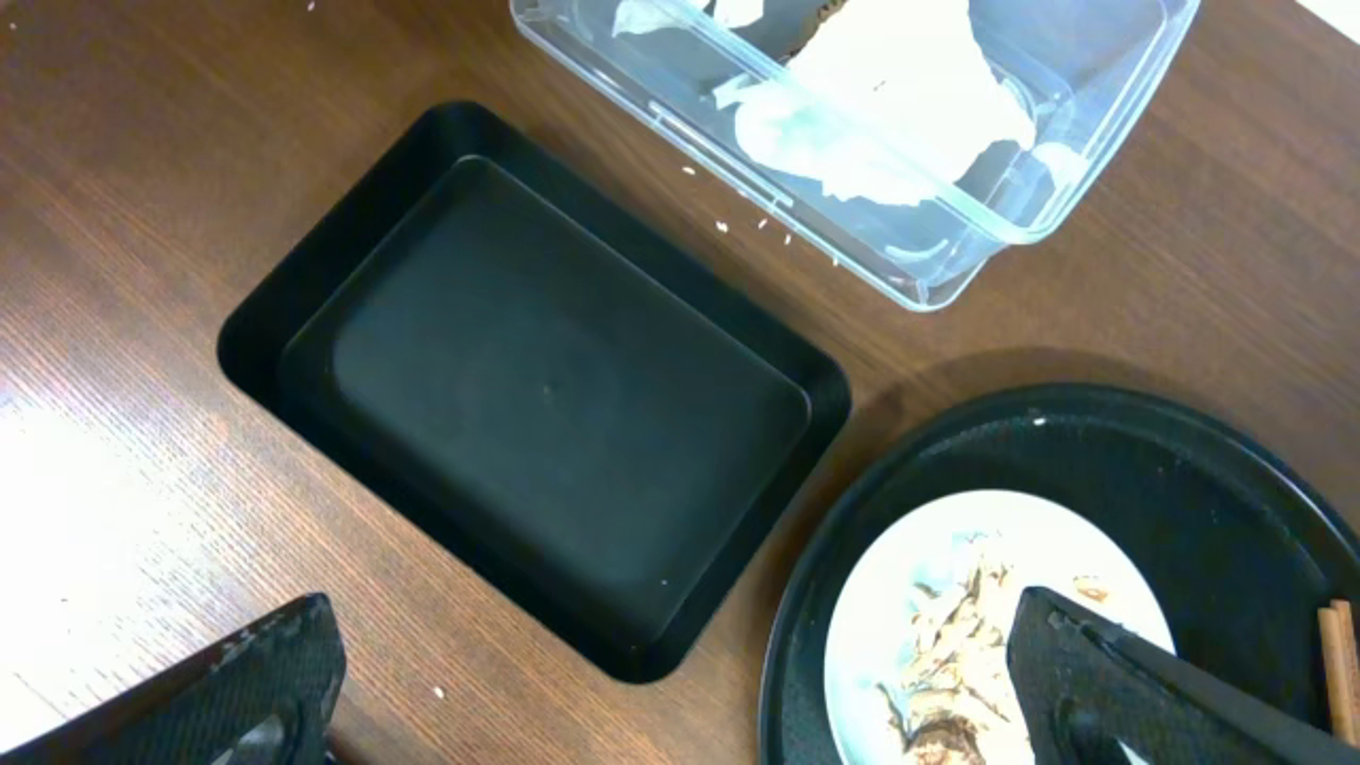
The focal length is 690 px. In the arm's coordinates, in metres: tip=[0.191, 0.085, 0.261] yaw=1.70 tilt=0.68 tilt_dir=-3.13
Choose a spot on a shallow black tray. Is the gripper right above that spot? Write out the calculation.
Shallow black tray: at (583, 413)
Spot straight below the gripper: (630, 563)
Offset right in the picture ~ -0.028 m
Offset up in the picture ~ 0.078 m
Picture right, in the arm's axes = (cos(yaw), sin(yaw)) = (cos(1.70), sin(1.70)) = (-0.129, 0.992)
Picture up, in the arm's axes = (-sin(yaw), cos(yaw)) = (-0.992, -0.129)
Move = offset right * picture right + offset up * picture up = -0.028 * (-0.129, 0.992) + 0.078 * (-0.992, -0.129) = (-0.074, -0.038) m
Target = tip + move = (0.191, 0.085) + (-0.074, -0.038) = (0.117, 0.047) m
Length of the move = sqrt((-0.074)**2 + (-0.038)**2) = 0.083 m
Lined up (within 0.02 m)? 0.083 >= 0.02, so no
